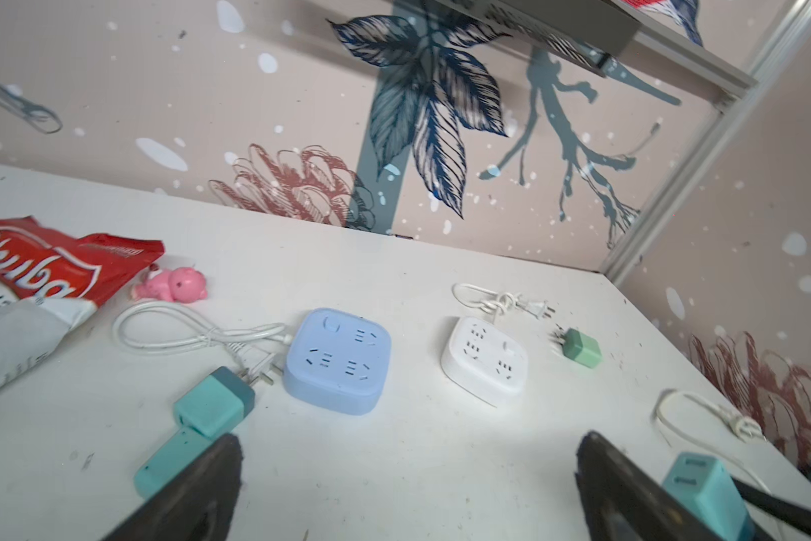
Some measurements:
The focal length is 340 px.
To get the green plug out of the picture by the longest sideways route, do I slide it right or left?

left

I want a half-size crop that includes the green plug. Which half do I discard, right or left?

left

